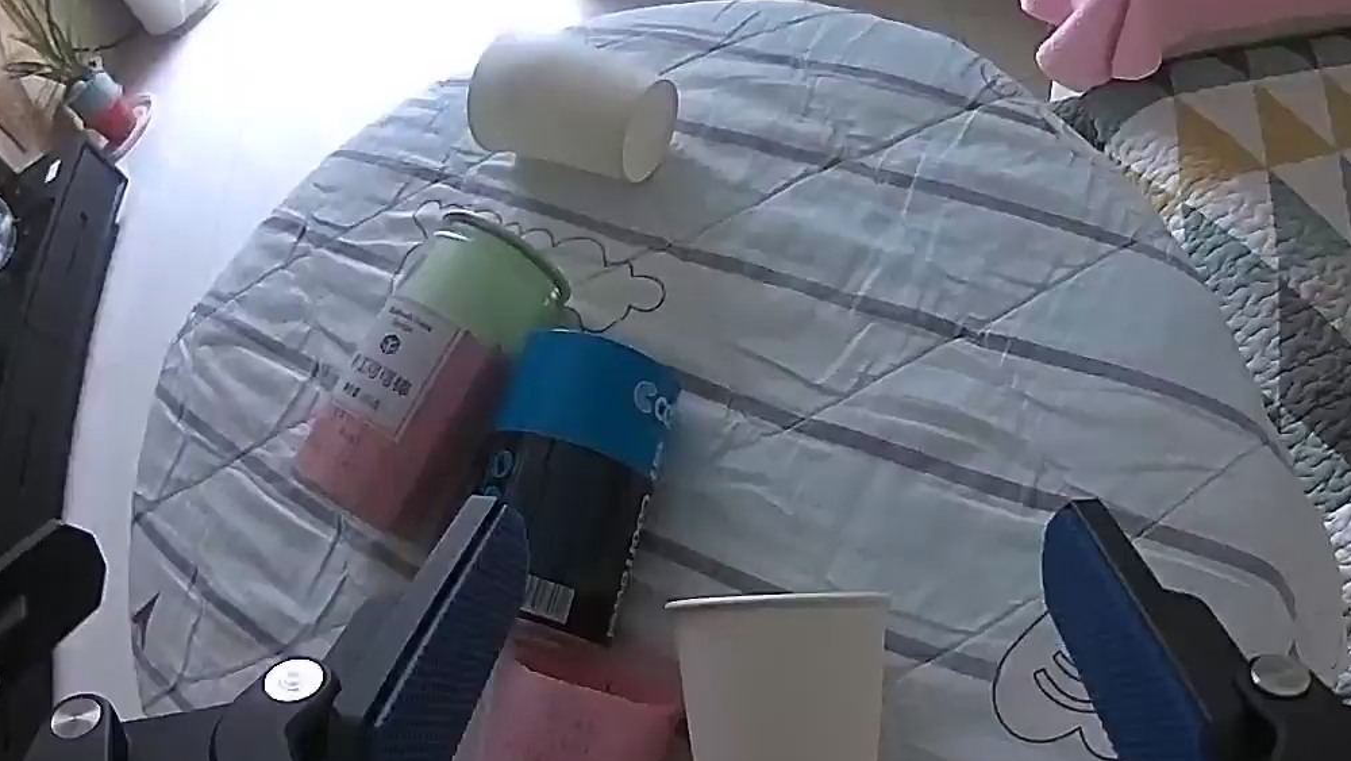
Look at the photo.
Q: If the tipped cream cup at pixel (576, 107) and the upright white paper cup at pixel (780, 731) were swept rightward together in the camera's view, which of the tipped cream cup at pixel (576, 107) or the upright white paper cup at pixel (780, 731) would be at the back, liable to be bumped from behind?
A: the tipped cream cup
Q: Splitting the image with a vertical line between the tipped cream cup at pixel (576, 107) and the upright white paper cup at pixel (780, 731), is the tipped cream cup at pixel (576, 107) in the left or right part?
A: left
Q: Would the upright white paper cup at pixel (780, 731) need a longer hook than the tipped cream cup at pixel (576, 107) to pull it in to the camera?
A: no
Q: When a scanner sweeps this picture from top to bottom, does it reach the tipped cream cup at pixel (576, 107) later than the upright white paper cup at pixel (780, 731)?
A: no
